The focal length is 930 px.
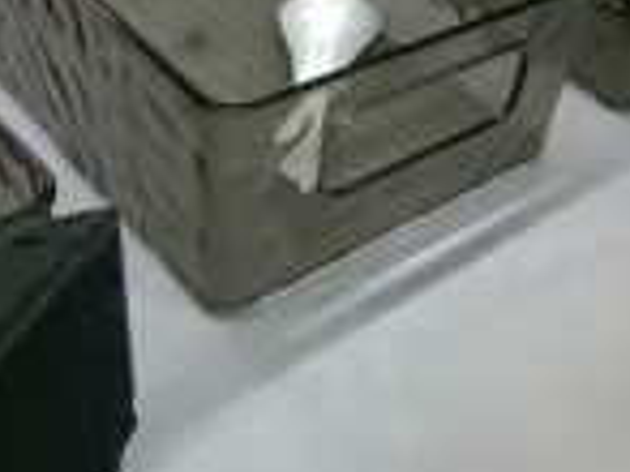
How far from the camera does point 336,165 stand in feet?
1.08

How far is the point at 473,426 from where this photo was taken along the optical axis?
0.845ft

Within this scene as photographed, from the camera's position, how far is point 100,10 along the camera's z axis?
0.834ft

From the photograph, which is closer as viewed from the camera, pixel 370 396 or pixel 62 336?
pixel 62 336

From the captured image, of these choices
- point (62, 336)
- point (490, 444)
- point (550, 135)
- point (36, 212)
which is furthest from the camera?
point (550, 135)

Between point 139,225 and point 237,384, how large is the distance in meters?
0.07

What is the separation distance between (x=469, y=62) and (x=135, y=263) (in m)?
0.12

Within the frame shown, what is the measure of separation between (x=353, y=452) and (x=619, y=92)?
7.95 inches

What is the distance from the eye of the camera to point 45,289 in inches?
3.22

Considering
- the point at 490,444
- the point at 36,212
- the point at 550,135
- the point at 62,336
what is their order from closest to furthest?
the point at 62,336
the point at 36,212
the point at 490,444
the point at 550,135

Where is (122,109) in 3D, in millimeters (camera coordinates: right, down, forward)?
(-54, -36, 270)

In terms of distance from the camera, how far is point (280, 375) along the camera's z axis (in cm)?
26.6

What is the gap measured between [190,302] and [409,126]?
115 mm

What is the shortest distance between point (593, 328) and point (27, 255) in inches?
9.05

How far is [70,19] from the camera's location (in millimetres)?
274

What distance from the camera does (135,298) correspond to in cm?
28.4

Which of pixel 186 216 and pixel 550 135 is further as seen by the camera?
pixel 550 135

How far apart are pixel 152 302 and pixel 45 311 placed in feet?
0.67

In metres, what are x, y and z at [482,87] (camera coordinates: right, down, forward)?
(0.066, -0.058, 0.359)

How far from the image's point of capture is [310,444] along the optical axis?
0.25 metres

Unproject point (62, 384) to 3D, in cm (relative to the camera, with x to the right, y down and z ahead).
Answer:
(-2.1, 1.3, 8.3)

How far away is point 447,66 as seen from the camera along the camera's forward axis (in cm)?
26.8
